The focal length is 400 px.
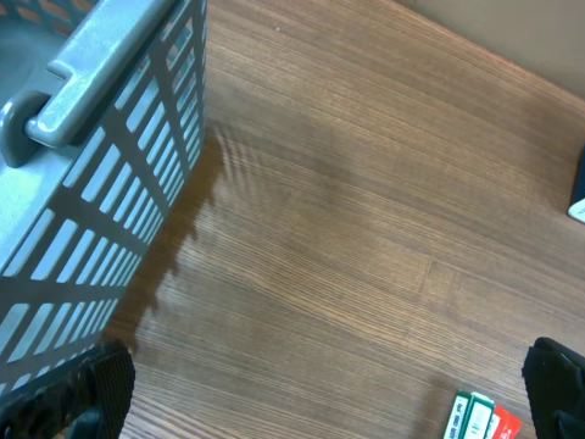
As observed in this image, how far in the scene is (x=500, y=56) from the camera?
0.47m

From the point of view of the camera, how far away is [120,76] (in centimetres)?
14.1

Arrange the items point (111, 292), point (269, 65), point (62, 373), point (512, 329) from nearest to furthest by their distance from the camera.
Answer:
point (62, 373), point (111, 292), point (512, 329), point (269, 65)

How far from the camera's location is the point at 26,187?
0.425 feet

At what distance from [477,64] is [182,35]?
1.306 ft

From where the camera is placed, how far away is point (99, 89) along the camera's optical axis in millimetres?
131

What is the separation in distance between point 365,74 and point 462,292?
0.26 meters

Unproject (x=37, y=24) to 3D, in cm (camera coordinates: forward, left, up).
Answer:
(39.3, 23.8, 18.2)

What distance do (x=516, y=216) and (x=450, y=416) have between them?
22.5 cm

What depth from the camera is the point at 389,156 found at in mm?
426

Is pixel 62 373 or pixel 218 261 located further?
pixel 218 261

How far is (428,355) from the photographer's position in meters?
0.38

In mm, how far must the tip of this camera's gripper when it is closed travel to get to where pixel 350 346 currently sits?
300

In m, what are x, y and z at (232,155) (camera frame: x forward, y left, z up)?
(0.413, 0.060, 0.065)

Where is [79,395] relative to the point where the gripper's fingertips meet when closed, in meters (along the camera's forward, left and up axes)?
(-0.014, 0.049, 0.000)

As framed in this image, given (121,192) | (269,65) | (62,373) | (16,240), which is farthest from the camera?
(269,65)

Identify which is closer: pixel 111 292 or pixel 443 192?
pixel 111 292

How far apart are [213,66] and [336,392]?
1.167 feet

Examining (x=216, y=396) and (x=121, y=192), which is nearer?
(x=121, y=192)

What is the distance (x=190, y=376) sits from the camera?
0.36 metres

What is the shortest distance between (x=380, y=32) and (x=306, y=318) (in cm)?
34.1

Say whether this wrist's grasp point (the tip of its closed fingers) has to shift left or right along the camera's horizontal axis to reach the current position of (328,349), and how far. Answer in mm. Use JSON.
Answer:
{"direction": "right", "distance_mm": 27}

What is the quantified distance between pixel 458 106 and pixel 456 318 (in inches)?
9.59

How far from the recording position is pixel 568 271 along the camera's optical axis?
413 millimetres

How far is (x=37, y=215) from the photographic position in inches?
5.25

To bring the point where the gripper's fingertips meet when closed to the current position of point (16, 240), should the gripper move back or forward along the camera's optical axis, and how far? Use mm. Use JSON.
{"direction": "forward", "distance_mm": 36}

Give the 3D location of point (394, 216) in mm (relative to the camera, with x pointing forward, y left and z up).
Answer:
(411, -108, 3)
